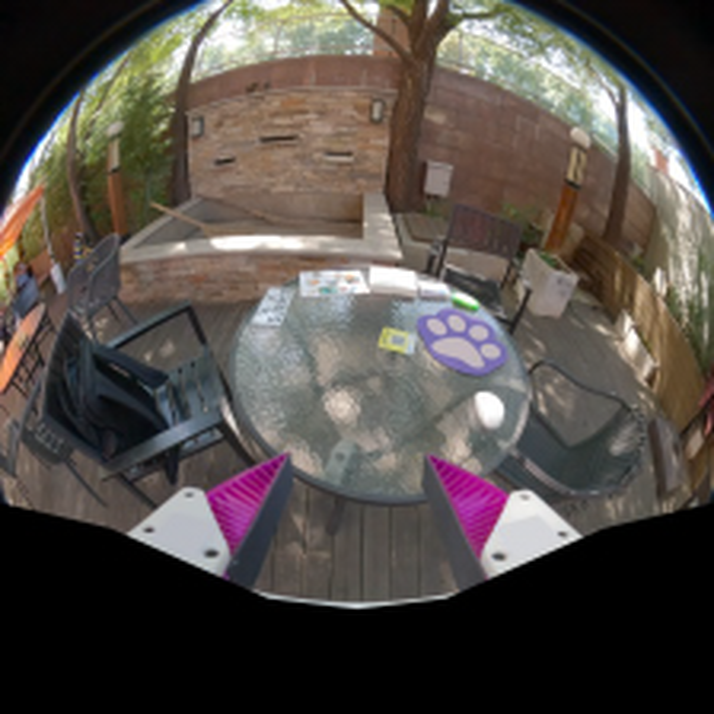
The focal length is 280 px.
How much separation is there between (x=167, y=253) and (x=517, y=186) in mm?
4191

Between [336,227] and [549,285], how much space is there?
93.30 inches

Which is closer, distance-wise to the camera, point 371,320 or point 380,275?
point 371,320

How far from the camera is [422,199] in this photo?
10.476ft

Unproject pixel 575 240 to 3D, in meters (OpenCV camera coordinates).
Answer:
(3.337, -1.767, 2.962)

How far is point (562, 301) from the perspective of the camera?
2143 millimetres

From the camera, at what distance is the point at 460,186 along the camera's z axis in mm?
3005

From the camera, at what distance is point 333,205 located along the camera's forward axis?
3.10 meters

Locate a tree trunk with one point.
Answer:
(415,97)

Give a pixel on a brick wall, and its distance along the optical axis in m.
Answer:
(320, 145), 2.523 m

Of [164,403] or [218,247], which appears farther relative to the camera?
[218,247]

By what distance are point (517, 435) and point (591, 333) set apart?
2.77m

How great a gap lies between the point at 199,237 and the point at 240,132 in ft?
4.74

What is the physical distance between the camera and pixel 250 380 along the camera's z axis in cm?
59.8

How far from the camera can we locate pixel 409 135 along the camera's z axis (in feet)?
7.56

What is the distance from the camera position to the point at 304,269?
176.2cm

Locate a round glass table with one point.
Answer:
(320,415)

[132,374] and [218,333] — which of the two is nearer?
[132,374]

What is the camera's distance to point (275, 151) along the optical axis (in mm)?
2548

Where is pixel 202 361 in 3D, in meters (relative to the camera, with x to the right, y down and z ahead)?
(-0.651, 0.024, 1.044)
